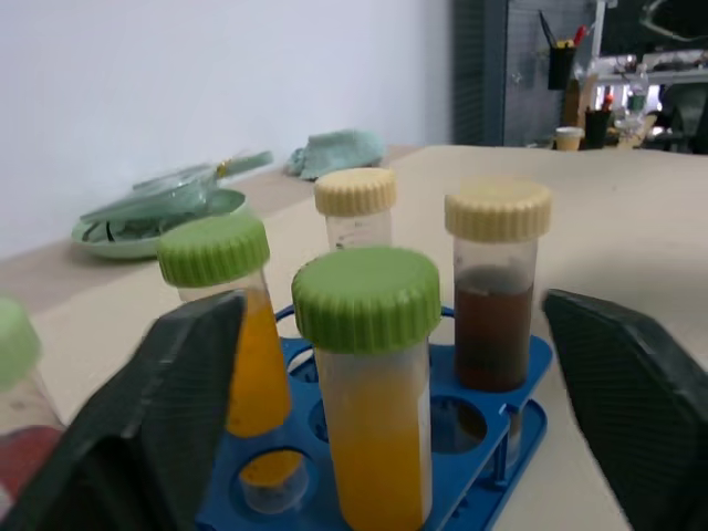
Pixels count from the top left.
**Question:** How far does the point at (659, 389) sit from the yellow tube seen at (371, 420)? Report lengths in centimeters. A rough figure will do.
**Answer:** Roughly 6 centimeters.

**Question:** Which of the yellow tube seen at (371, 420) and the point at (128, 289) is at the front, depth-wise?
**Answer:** The yellow tube seen at (371, 420) is the nearer one.

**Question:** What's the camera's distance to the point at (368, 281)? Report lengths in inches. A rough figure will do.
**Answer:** 4 inches.

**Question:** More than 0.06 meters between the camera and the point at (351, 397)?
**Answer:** yes

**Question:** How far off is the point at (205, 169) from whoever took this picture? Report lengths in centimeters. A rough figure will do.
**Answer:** The camera is 51 centimeters from the point at (205, 169).

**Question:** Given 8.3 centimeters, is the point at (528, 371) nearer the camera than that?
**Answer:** no

